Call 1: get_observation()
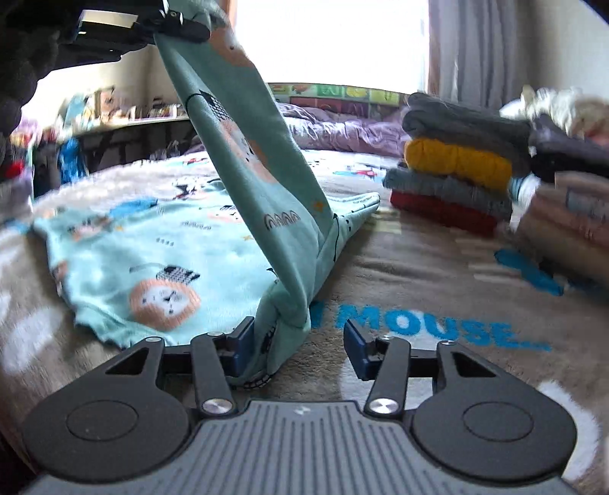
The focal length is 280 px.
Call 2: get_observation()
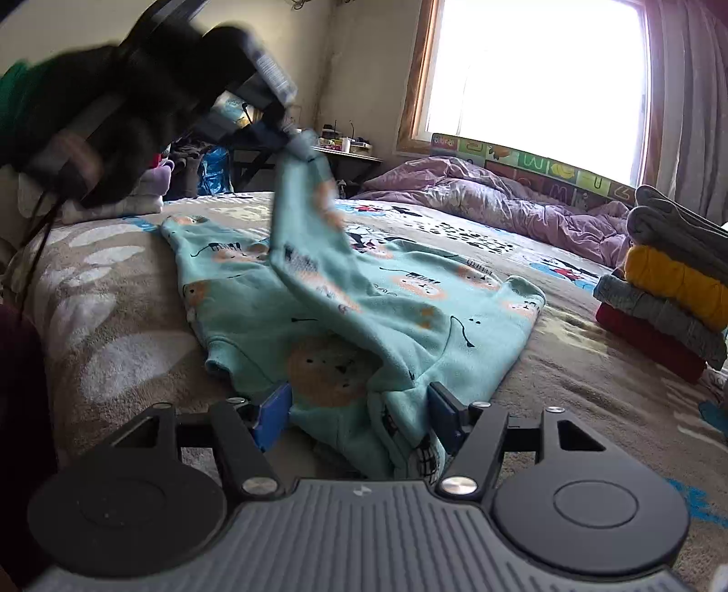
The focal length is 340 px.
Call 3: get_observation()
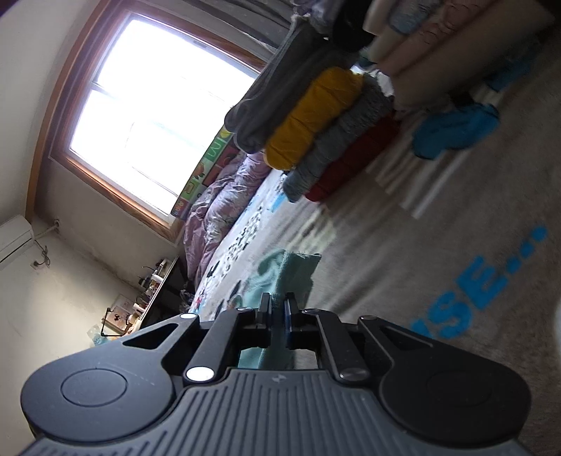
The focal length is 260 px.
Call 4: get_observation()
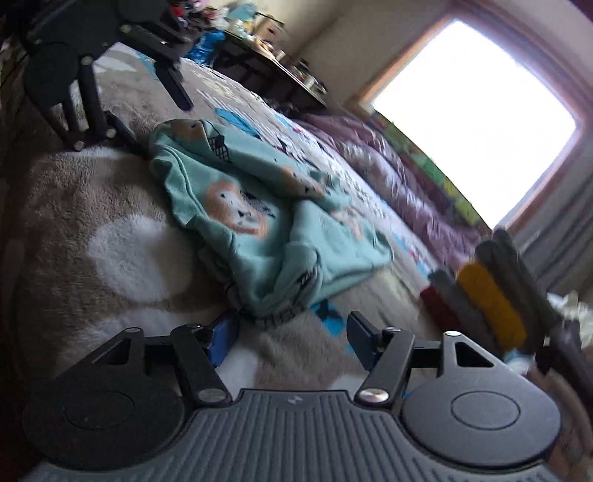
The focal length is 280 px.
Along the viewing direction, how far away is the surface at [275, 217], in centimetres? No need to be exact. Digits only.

24

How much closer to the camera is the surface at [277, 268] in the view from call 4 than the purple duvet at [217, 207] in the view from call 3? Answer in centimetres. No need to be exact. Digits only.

137

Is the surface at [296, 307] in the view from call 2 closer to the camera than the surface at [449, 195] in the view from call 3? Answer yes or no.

No

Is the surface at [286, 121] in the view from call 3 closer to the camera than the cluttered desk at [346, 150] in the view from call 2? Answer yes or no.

Yes

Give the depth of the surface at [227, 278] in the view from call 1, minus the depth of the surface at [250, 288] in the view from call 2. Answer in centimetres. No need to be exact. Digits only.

-5

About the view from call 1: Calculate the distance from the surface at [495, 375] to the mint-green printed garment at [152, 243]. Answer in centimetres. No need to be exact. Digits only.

30

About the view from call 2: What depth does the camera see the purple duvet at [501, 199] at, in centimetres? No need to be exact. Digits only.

138

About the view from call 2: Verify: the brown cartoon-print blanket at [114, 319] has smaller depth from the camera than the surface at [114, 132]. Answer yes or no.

No

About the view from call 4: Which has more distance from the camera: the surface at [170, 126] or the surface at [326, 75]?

surface at [326, 75]

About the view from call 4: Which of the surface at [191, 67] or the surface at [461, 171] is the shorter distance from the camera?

surface at [191, 67]

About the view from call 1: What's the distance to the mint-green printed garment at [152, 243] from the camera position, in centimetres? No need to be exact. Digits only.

27

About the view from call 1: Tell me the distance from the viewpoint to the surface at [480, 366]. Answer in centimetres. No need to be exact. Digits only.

7

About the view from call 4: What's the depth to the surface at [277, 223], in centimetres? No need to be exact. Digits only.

24

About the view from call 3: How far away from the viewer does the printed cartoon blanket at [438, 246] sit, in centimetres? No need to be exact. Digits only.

16

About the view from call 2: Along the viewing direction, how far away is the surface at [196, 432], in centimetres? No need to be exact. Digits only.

8

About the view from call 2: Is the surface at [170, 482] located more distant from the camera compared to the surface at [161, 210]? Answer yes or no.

No

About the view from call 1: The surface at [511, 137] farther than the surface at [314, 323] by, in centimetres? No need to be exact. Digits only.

14

